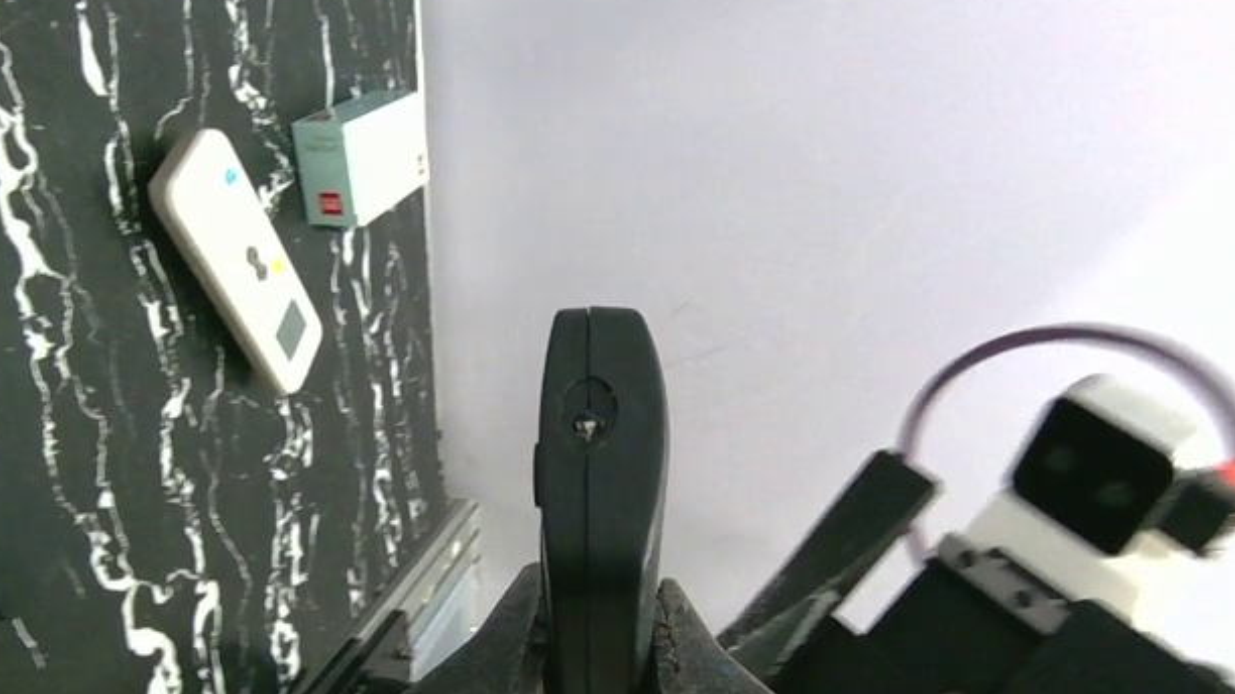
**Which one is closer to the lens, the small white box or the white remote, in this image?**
white remote

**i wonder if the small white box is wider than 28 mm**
Yep

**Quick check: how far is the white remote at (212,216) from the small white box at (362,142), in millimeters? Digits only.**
141

